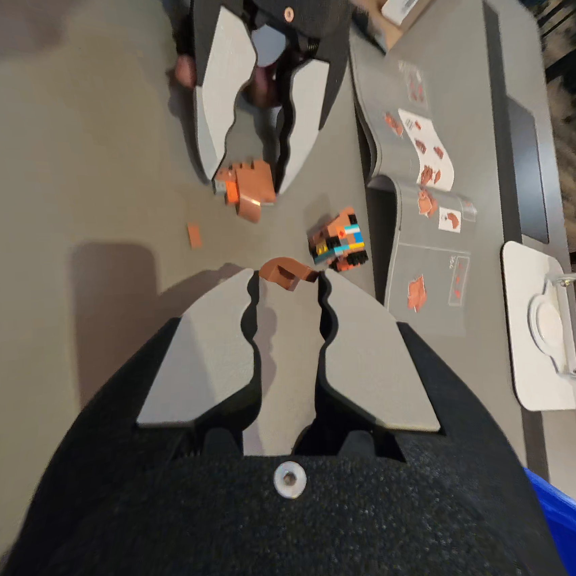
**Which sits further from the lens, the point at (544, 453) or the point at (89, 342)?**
The point at (544, 453) is the farther one.

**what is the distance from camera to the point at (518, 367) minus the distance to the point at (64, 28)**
I'd say 14.9 cm.

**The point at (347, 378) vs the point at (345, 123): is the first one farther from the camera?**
nope

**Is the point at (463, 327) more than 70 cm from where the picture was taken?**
nope

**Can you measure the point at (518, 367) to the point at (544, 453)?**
About 11.3 cm, straight-line.

